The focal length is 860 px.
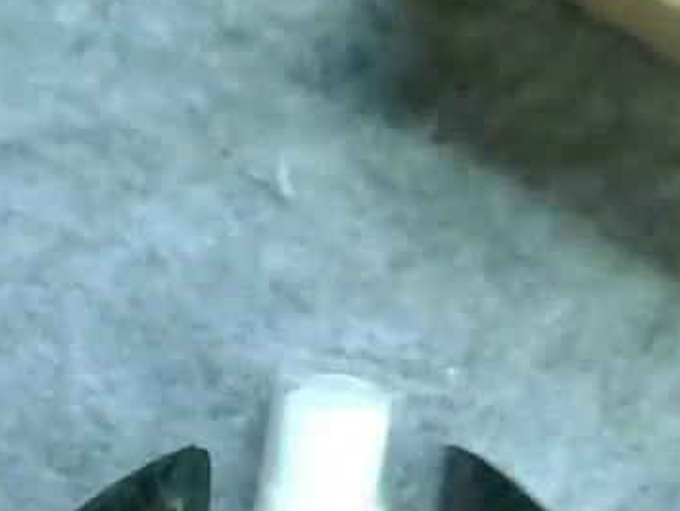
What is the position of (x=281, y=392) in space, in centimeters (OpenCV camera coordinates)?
(-0.8, 1.9, 12.0)

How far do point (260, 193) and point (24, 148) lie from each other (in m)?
0.031

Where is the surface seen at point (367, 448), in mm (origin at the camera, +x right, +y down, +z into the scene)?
(3, 24, 107)

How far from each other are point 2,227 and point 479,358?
66 mm

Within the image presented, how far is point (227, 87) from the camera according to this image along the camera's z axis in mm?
108

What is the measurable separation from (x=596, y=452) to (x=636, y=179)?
0.039 metres

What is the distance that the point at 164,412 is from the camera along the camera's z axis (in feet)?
0.397

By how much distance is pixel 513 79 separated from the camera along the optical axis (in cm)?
10.9

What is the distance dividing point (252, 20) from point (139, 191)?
0.085 ft

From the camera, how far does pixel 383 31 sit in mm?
107

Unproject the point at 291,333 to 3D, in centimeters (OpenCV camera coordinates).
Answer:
(-0.7, 1.1, 11.8)

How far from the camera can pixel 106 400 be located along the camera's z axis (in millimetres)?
121

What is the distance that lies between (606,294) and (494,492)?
30 millimetres

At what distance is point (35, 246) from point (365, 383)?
4.9 centimetres

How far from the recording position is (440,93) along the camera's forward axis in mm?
109

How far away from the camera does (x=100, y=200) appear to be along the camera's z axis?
0.112 meters

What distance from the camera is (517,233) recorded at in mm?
114

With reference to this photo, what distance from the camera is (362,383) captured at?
0.120 metres
